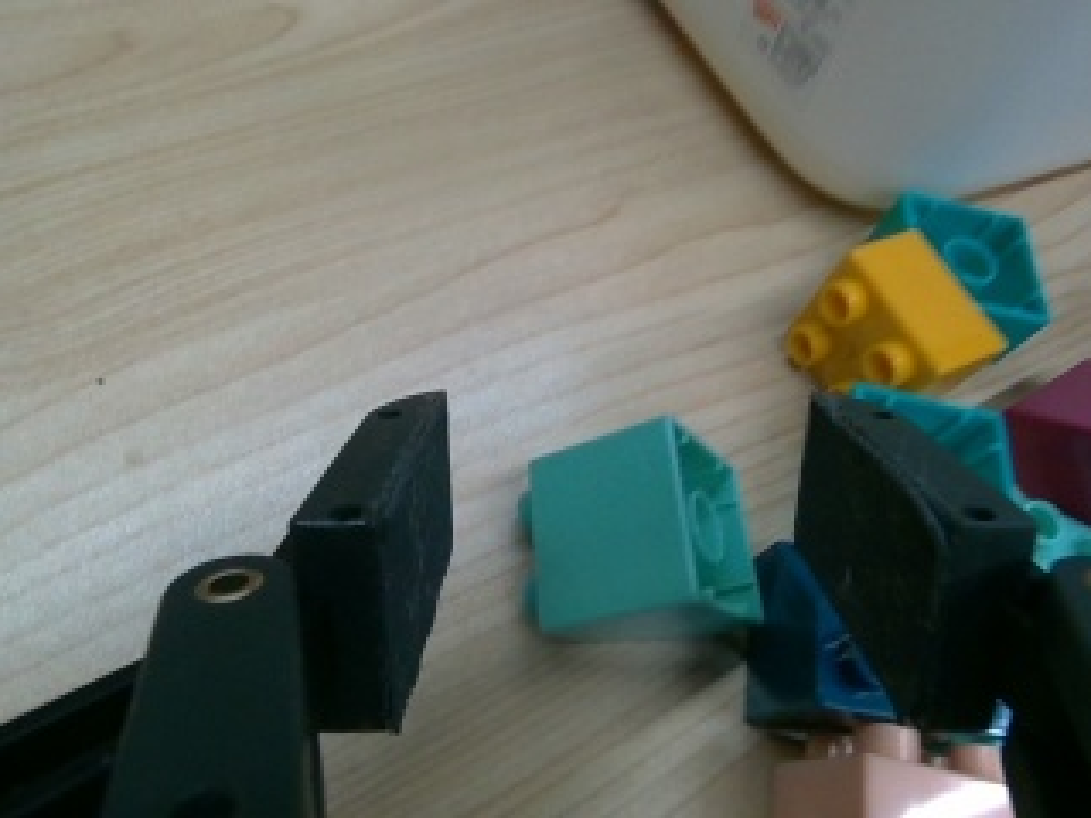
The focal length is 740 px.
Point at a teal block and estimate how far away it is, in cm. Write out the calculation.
Position in the image: (987, 264)
Edge pixels: (906, 195), (1048, 312)
Span in pixels = sqrt((1048 - 906)**2 + (312 - 195)**2) = 184 px
Actual span ~ 4.1 cm
Depth = focal length * actual span / span in pixels = 740 * 4.1 / 184 = 16.5 cm
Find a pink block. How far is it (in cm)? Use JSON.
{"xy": [871, 775], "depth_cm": 10.2}
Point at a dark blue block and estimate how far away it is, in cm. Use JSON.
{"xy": [796, 656], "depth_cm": 12.6}
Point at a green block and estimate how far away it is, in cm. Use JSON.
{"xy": [635, 526], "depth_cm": 12.0}
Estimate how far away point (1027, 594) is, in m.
0.070
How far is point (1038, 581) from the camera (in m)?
0.069
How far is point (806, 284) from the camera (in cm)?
18.6
